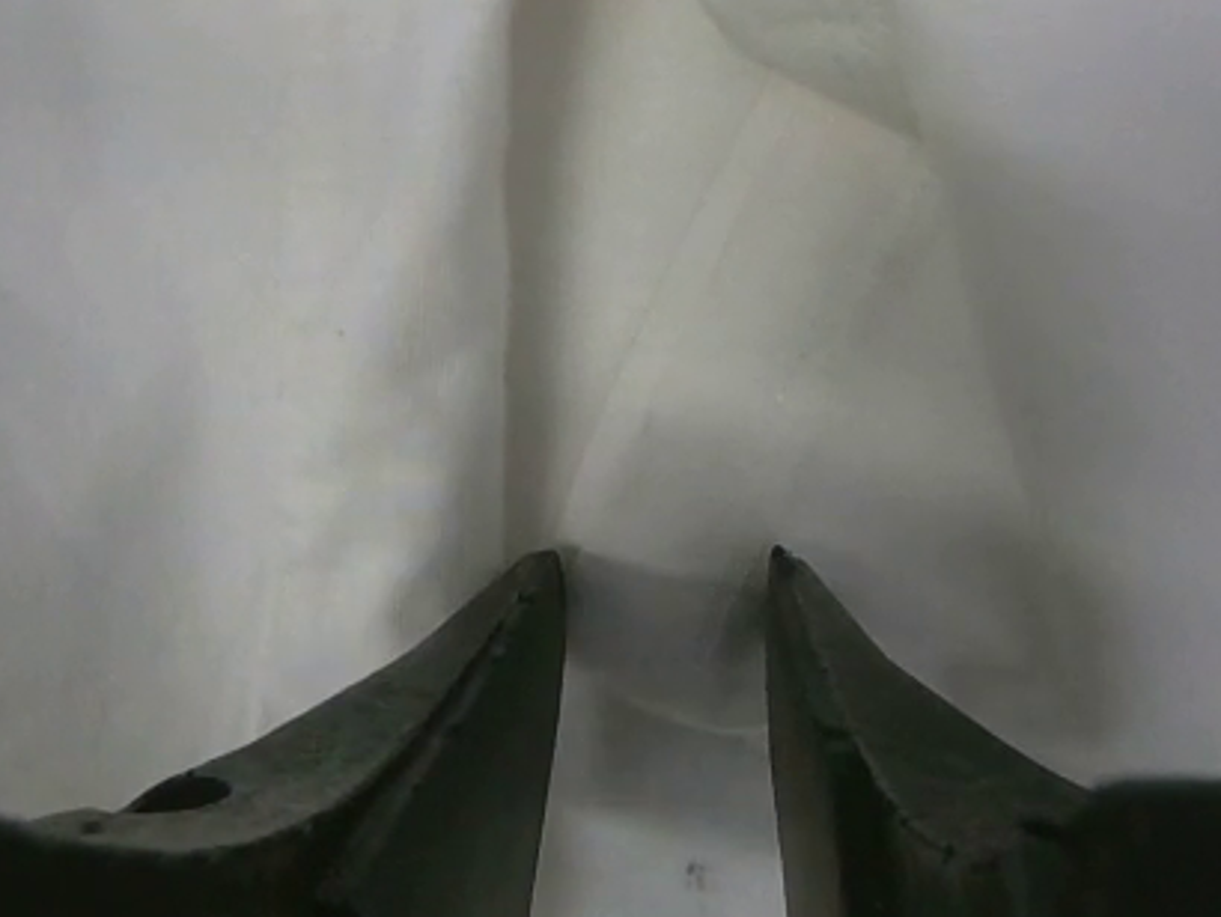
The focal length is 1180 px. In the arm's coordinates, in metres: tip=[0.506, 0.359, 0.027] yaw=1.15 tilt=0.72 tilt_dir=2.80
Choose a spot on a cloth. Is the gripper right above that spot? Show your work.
Cloth: at (1025, 174)
Where the gripper would land: (661, 583)
Error right in the picture ≈ 0.037 m
Error up in the picture ≈ 0.048 m
Picture right, in the arm's axes = (cos(yaw), sin(yaw)) = (cos(1.15), sin(1.15)) = (0.408, 0.913)
Picture up, in the arm's axes = (-sin(yaw), cos(yaw)) = (-0.913, 0.408)
Move = error right × picture right + error up × picture up = 0.037 × (0.408, 0.913) + 0.048 × (-0.913, 0.408) = (-0.029, 0.053) m
New position = tip + move = (0.506, 0.359) + (-0.029, 0.053) = (0.477, 0.412) m
Length of the move = √((-0.029)² + 0.053²) = 0.060 m
Lined up (within 0.02 m)? 0.060 ≥ 0.02, so no
